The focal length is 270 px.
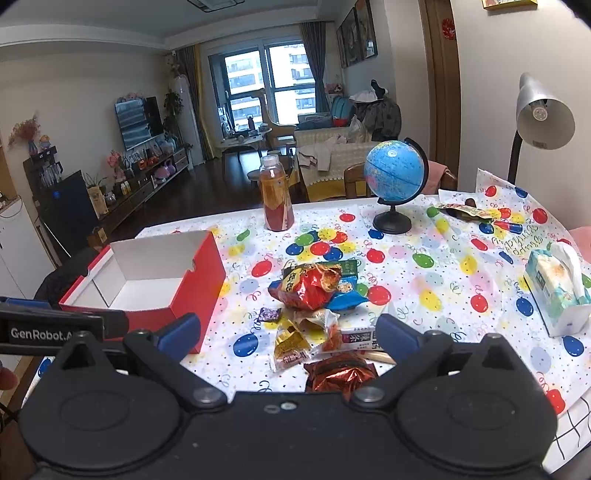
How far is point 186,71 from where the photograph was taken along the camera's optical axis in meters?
3.956

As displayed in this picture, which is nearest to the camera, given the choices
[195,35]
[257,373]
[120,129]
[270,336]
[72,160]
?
[257,373]

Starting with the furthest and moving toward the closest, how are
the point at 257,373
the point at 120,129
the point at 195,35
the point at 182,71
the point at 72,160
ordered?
the point at 182,71 → the point at 195,35 → the point at 120,129 → the point at 72,160 → the point at 257,373

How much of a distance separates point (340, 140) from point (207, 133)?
3312 millimetres

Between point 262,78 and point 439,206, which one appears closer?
point 439,206

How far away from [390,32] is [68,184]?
2.960 m

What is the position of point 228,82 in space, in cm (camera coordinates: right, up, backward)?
(-116.6, 320.4, -440.7)

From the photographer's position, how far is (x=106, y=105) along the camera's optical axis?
2549mm

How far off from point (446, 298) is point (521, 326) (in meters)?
0.153

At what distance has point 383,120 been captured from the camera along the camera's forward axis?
1923 millimetres

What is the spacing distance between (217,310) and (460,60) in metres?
1.396

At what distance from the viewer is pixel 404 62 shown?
65.17 inches

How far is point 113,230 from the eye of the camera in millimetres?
2437

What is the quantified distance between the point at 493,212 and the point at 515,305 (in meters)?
0.334

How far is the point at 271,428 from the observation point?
0.152 ft

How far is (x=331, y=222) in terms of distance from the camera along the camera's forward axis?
2.290ft

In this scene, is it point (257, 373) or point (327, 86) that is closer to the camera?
point (257, 373)

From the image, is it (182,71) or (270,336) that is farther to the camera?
(182,71)

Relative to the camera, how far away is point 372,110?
1.957 metres

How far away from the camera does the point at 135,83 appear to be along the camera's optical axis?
307.9 cm

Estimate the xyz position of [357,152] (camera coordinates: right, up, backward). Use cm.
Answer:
(52.1, 77.0, -200.7)

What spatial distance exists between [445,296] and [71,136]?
11.031 ft

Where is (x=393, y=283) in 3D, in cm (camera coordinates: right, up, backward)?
(18.7, -5.8, -47.4)
